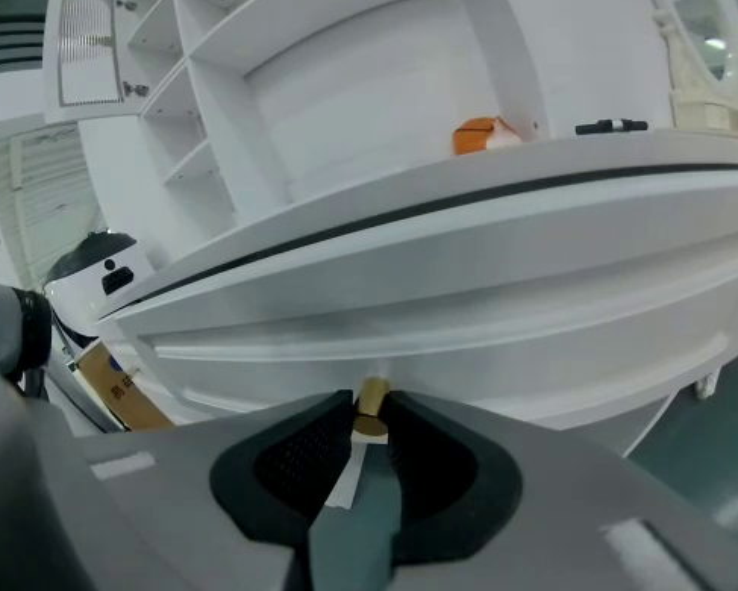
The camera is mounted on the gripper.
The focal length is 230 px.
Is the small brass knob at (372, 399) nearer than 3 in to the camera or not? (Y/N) N.
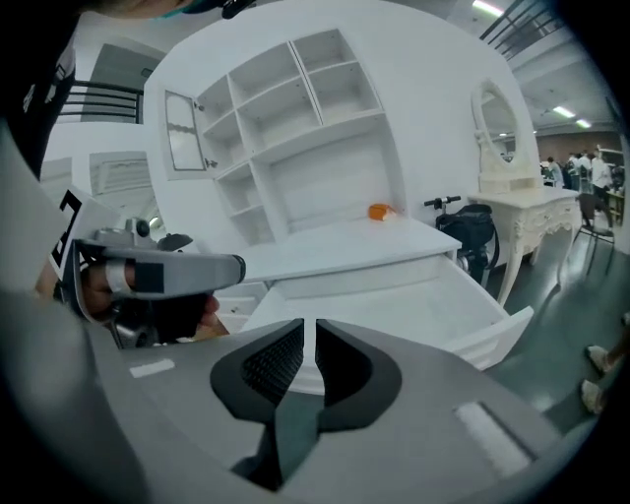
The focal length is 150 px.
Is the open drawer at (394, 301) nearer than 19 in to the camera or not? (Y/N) Y.
